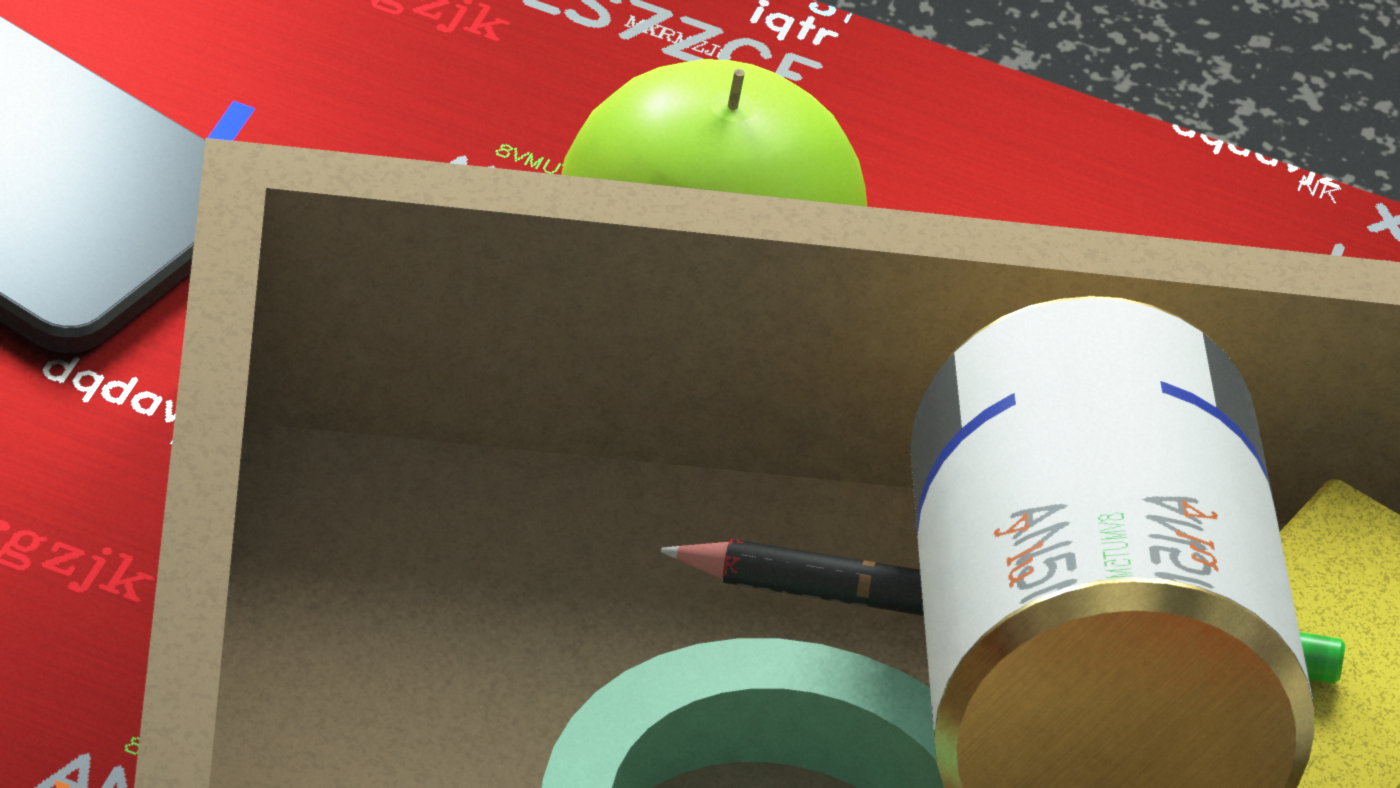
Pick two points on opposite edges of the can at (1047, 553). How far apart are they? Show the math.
Actual span ≈ 7.2 cm
Edge pixels: (920, 564), (1279, 534)
Apparent span = √((1279 − 920)² + (564 − 534)²) = 360 px
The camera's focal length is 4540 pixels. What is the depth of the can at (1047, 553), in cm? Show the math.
Depth = focal length × actual span / apparent span = 4540 × 7.2 / 360 = 90.8 cm
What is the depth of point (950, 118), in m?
1.136
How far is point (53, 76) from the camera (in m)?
1.087
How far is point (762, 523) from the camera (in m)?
1.023
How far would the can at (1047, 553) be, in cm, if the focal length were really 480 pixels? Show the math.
Depth = focal length × actual span / apparent span = 480 × 7.2 / 360 = 9.6 cm
